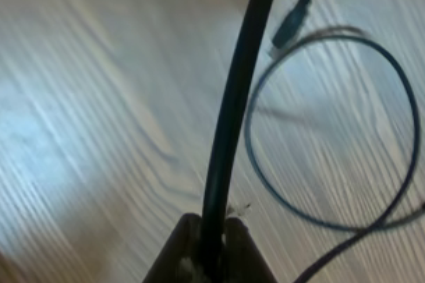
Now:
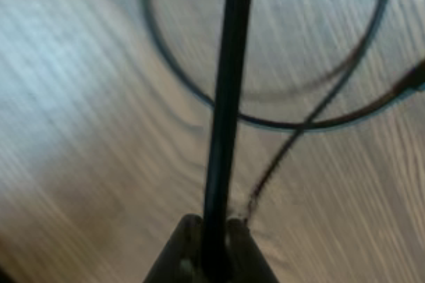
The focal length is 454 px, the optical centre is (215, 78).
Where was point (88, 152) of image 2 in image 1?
[89, 181]
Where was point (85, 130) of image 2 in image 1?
[88, 162]
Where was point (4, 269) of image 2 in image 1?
out of view
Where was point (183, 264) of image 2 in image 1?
on the gripper
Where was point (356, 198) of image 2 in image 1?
[300, 217]
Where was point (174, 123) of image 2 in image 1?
[156, 154]
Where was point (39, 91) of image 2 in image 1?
[56, 130]
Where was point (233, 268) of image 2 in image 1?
on the gripper
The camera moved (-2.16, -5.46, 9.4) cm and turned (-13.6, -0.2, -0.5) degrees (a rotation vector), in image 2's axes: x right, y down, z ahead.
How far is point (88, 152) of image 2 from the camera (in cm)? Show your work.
In image 1: (89, 181)
Lens distortion: small
Corrected for the turn = (89, 181) rotated by (13.6, 0.2, 0.5) degrees = (93, 70)
Parallax in y = 70 − 152 = -82 px
Pixels from centre = 70 − 78 = -8 px
Depth = (focal length × move down − pixels from centre × move ahead) / parallax = (454 × (-5.46) − (-8) × 9.4) / (-82) = (-2478.84 − (-75.2)) / (-82) = -2403.64 / (-82) = 29.3 cm
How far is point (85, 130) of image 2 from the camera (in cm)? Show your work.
In image 1: (88, 162)
Lens distortion: small
Corrected for the turn = (88, 162) rotated by (13.6, 0.2, 0.5) degrees = (91, 52)
Parallax in y = 52 − 130 = -78 px
Pixels from centre = 52 − 78 = -26 px
Depth = (focal length × move down − pixels from centre × move ahead) / parallax = (454 × (-5.46) − (-26) × 9.4) / (-78) = (-2478.84 − (-244.4)) / (-78) = -2234.44 / (-78) = 28.6 cm
